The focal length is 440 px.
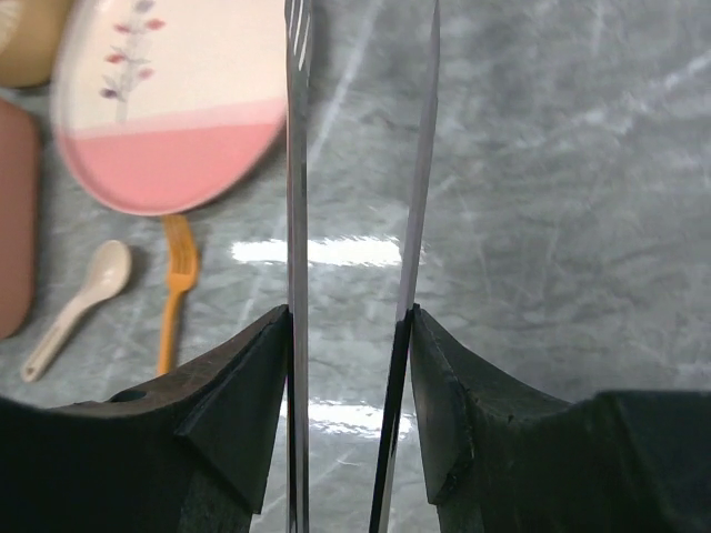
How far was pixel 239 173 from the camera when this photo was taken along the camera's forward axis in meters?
0.257

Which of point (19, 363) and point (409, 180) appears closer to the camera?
point (409, 180)

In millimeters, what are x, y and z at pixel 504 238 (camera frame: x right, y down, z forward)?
(71, -13, 219)

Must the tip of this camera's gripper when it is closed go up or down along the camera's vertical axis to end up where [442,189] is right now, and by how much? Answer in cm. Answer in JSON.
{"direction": "up", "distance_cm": 5.8}

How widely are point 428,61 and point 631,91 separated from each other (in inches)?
4.07

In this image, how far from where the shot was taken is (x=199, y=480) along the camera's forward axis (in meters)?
0.071

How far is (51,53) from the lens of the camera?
322 millimetres

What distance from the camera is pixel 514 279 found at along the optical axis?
0.216m

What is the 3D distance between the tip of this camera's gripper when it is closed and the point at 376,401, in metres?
0.099

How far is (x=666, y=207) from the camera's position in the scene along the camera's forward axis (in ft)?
0.648

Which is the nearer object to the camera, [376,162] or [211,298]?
[376,162]

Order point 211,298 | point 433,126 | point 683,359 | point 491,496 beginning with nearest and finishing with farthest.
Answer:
point 491,496, point 683,359, point 433,126, point 211,298

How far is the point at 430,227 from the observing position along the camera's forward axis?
0.232 meters

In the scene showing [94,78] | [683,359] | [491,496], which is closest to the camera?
[491,496]

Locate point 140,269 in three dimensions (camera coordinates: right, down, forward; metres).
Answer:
(-0.151, 0.004, 0.294)

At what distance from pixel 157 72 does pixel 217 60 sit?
0.050 meters

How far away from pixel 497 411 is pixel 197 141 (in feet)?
0.890

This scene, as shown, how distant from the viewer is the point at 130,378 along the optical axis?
287 mm

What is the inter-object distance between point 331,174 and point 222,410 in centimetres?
19.0

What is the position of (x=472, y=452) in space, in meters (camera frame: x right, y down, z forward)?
(0.015, 0.027, 0.061)

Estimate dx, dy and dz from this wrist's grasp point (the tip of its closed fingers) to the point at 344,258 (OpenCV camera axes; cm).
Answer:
(-0.5, -2.2, 9.7)

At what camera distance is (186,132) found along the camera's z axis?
11.19 inches

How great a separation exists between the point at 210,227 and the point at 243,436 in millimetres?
206

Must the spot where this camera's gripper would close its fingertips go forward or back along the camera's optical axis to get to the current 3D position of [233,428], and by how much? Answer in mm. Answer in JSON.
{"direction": "back", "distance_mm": 61}

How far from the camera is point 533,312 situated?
0.211m

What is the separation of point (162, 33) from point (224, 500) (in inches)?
12.61

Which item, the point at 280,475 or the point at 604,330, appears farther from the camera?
the point at 280,475
